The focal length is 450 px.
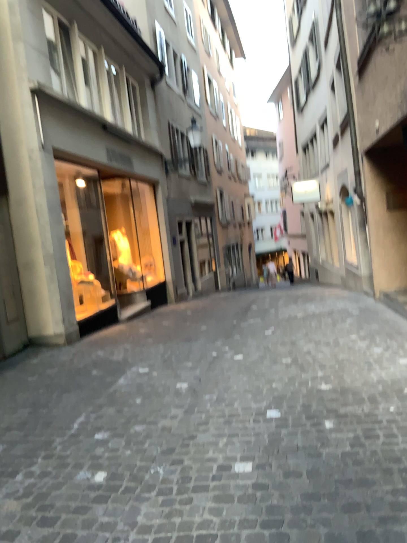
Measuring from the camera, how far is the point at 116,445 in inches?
118

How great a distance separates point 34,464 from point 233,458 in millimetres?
1244

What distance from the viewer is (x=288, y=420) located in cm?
307

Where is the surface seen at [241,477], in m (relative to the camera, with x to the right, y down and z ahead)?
(0.21, 1.14, 2.44)

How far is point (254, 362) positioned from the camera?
15.0 feet

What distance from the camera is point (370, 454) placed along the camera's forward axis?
2492mm

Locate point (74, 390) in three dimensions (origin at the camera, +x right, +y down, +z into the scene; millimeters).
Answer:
(-1175, 1141, 4160)

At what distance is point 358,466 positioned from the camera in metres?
2.38

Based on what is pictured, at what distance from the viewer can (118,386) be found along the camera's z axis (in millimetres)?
4203

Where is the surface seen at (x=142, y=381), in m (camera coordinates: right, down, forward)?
(-0.57, 1.10, 4.29)

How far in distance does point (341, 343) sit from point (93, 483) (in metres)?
3.07

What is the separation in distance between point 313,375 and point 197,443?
1430 millimetres

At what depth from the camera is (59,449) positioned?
118 inches

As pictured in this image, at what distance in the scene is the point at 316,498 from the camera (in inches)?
85.5

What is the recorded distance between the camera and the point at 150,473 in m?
2.62
